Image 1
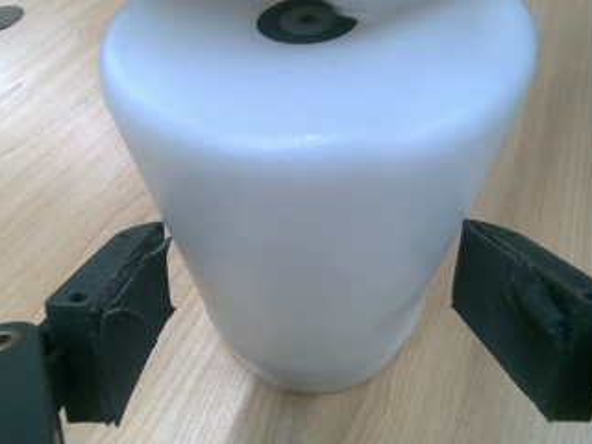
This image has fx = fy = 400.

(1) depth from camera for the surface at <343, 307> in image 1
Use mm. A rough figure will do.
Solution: 104 mm
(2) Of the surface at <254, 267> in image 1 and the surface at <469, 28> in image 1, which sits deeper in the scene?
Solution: the surface at <254, 267> in image 1
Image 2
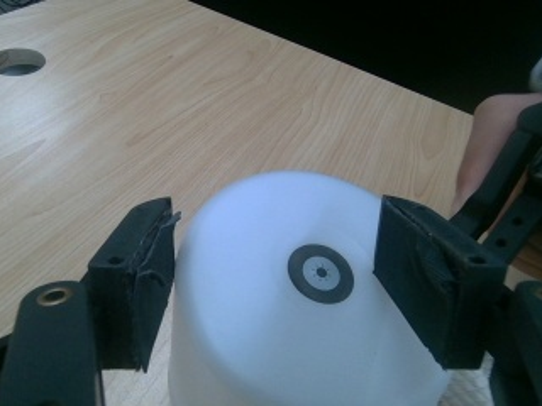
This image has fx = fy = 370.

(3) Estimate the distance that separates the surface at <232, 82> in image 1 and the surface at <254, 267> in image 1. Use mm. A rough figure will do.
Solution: 44 mm
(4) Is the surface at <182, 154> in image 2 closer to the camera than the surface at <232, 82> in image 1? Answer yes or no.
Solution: no
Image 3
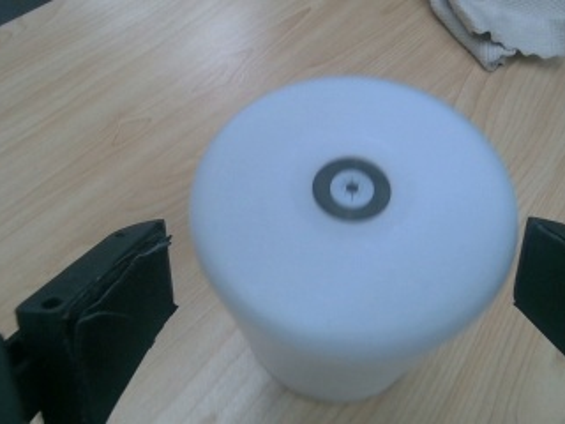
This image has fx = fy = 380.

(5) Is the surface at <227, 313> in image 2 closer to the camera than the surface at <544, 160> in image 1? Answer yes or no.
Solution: yes
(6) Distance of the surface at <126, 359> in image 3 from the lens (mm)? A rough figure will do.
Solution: 75 mm
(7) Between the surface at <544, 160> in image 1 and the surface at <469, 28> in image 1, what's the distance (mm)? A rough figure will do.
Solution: 182 mm
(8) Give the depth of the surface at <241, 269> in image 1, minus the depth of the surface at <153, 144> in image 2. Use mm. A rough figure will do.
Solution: -198 mm
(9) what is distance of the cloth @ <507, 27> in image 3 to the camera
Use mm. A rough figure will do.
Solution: 282 mm
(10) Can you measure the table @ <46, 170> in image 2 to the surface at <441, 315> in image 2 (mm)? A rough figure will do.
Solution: 267 mm
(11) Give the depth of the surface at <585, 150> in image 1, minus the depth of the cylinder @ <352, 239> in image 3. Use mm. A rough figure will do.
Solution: 125 mm
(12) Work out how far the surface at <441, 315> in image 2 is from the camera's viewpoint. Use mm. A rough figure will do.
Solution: 74 mm
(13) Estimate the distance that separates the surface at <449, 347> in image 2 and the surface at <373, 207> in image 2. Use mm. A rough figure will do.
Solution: 52 mm
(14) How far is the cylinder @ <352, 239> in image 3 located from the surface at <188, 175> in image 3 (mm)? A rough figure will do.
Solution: 175 mm
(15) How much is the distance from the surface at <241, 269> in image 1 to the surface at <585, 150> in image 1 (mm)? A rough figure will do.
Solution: 214 mm
